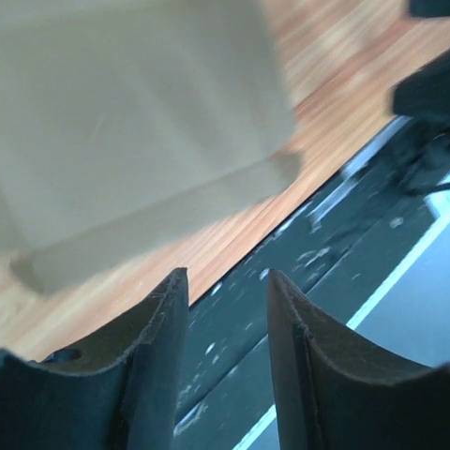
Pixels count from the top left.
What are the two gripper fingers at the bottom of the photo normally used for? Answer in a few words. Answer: Grasping and holding objects
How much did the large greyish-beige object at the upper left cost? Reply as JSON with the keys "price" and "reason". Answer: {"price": null, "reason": "The photo can't show what the object cost."}
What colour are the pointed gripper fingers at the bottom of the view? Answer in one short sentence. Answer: The gripper fingers are black.
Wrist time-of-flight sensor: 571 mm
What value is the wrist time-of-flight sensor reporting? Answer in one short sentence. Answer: The wrist time-of-flight sensor reads 571 mm.
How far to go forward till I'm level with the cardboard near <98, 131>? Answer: 13.9 centimetres.
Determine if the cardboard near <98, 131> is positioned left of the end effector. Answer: Yes.
